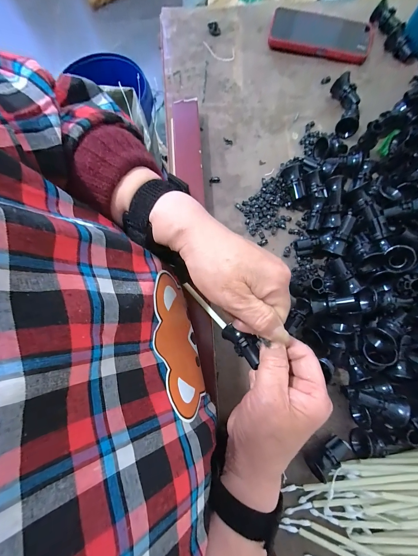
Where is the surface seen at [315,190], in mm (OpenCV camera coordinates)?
(145, -116, 344)

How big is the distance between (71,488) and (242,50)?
0.62 m

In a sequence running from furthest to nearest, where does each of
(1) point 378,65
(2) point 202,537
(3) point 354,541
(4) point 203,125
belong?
(1) point 378,65, (4) point 203,125, (3) point 354,541, (2) point 202,537

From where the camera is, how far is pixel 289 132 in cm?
40.4

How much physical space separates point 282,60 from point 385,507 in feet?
2.12

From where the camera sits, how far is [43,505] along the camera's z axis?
98 millimetres

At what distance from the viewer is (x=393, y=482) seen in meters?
0.23

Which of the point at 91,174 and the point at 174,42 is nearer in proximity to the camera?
the point at 91,174

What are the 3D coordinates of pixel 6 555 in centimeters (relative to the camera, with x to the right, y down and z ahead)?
(-8.2, 11.3, 8.3)

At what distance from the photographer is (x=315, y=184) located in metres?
0.34

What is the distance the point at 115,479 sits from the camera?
0.12 meters

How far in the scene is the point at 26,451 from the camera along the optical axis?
0.329 ft

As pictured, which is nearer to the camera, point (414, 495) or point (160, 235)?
point (160, 235)

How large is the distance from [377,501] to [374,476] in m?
0.02

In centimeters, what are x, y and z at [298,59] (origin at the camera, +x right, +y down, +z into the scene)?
(15.0, -36.1, 44.9)

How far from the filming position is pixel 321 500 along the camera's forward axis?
0.798 feet

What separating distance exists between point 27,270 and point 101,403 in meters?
0.09

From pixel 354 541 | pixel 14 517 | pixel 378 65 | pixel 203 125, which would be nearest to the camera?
pixel 14 517

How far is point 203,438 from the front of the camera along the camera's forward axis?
0.18 metres

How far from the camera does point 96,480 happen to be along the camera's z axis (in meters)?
0.12

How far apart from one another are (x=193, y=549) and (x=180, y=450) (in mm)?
66

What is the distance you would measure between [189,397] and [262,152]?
0.37m

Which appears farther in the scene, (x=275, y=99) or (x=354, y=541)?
(x=275, y=99)
